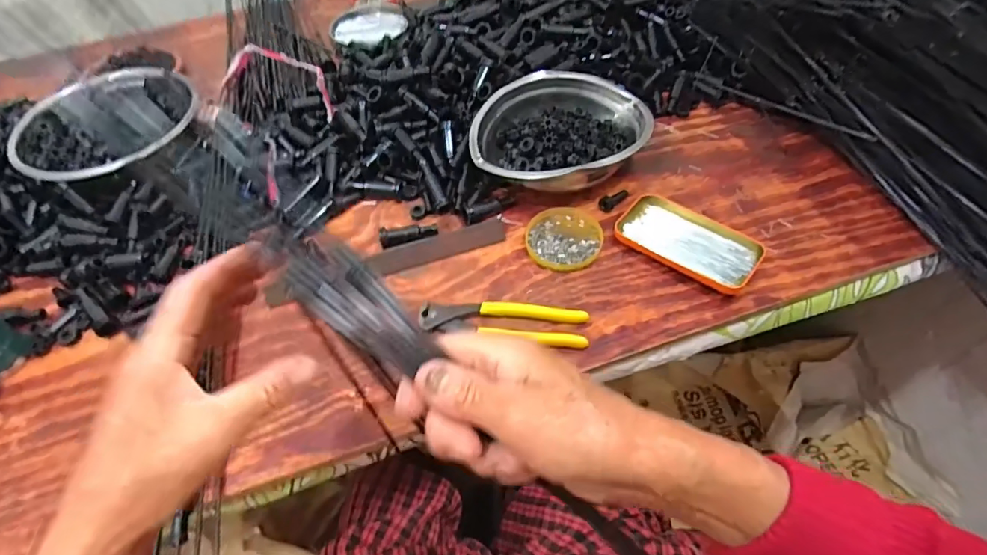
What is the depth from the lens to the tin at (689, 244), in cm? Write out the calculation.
Opposite edges: (626, 210), (754, 274)
Actual size across the view ≈ 15.2 cm
Size in the image = √((754 − 626)² + (274 − 210)²) = 143 px
Focal length ≈ 510 px
Depth = focal length × actual size ÷ size in the image = 510 × 15.2 ÷ 143 = 54.2 cm
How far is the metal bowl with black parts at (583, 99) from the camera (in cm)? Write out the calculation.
Opposite edges: (469, 130), (653, 130)
Actual size across the view ≈ 22.6 cm
Size in the image = 653 − 469 = 184 px
Depth = focal length × actual size ÷ size in the image = 510 × 22.6 ÷ 184 = 62.6 cm
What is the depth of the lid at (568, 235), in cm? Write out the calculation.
Opposite edges: (525, 239), (603, 239)
Actual size across the view ≈ 8.7 cm
Size in the image = 603 − 525 = 78 px
Depth = focal length × actual size ÷ size in the image = 510 × 8.7 ÷ 78 = 56.9 cm
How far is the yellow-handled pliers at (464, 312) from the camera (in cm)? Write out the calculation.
Opposite edges: (418, 317), (587, 338)
Actual size across the view ≈ 16.6 cm
Size in the image = √((587 − 418)² + (338 − 317)²) = 170 px
Depth = focal length × actual size ÷ size in the image = 510 × 16.6 ÷ 170 = 49.8 cm
